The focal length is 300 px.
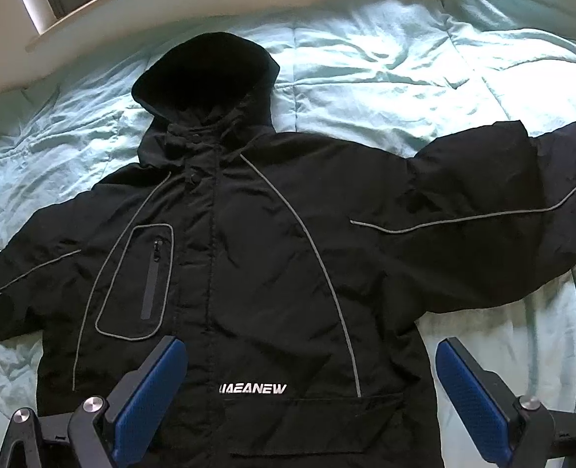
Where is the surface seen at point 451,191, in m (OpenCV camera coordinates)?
(0.189, -0.053, 0.316)

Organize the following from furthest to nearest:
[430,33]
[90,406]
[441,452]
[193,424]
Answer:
[430,33]
[193,424]
[441,452]
[90,406]

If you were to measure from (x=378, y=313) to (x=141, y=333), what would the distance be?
293 mm

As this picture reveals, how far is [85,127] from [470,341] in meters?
0.820

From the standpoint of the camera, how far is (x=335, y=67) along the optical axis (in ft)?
1.675

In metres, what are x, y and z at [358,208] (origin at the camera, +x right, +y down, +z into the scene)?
(0.091, -0.034, 0.384)

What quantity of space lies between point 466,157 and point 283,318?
286 mm

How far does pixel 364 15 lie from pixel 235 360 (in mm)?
717

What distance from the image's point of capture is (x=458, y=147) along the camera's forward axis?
0.315m

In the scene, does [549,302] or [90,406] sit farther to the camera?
[549,302]

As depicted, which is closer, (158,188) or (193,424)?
(193,424)

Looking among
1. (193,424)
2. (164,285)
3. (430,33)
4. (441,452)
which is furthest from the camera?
(430,33)

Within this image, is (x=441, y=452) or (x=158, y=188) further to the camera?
(x=158, y=188)

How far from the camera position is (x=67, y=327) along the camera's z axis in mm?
350

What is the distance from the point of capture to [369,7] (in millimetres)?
543

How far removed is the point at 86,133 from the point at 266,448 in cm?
68.5

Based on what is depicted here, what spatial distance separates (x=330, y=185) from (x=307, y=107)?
0.171 meters

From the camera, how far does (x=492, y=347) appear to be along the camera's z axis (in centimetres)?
27.4

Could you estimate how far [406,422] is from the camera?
253 mm

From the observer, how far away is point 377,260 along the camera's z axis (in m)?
0.342

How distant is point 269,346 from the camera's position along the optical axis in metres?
0.320

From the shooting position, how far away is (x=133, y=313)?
14.14 inches

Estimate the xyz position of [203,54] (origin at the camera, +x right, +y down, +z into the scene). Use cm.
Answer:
(-15.3, -31.6, 45.5)
